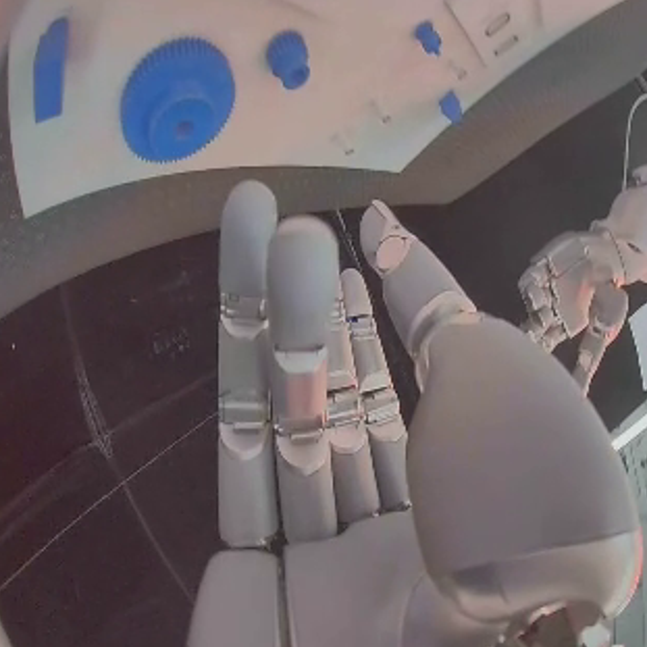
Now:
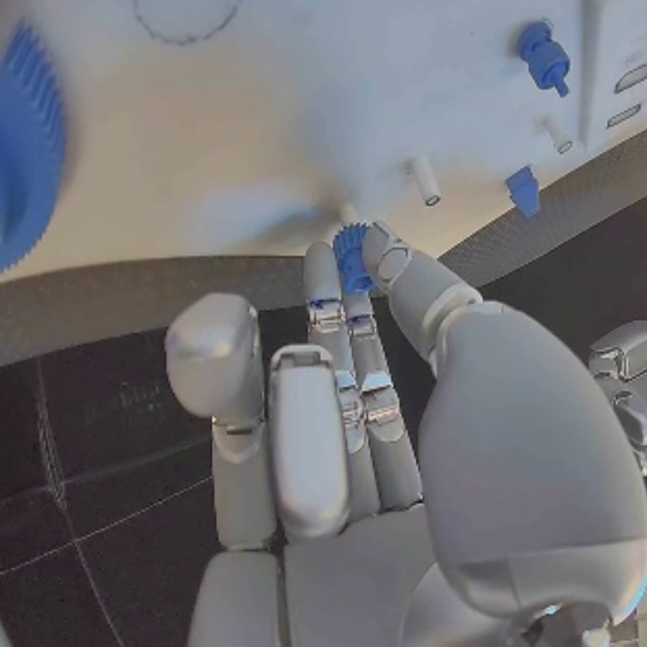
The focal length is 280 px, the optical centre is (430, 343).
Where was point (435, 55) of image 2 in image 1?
[373, 50]
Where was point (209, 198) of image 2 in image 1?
[270, 130]
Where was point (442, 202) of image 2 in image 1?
[392, 120]
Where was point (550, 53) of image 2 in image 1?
[428, 35]
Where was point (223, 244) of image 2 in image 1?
[271, 157]
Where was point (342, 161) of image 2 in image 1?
[334, 105]
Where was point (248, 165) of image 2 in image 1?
[291, 112]
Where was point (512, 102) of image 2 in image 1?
[422, 58]
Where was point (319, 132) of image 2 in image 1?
[324, 93]
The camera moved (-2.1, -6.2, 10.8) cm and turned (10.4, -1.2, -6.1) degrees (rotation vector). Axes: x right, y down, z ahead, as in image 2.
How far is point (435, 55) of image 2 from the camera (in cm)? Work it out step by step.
In image 1: (373, 50)
Lens distortion: too large to triangulate
Depth ≈ 7.0 cm
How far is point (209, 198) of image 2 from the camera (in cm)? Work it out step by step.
In image 1: (270, 130)
Lens distortion: too large to triangulate
Depth ≈ 7.5 cm
